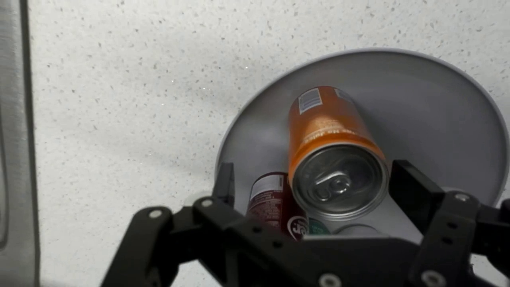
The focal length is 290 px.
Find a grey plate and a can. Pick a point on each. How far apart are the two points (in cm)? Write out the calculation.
Grey plate: pixel (429, 111), depth ≈ 24.7 cm
Can: pixel (339, 176), depth ≈ 16.7 cm
Difference in the image plane ≈ 10.9 cm
Depth difference = 24.7 − 16.7 = 8.0 cm
Total distance = √(difference in the image plane² + depth difference²) = √(10.9² + 8.0²) = 13.5 cm
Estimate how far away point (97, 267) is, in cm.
37.8
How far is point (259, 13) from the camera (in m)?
0.225
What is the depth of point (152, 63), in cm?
24.9
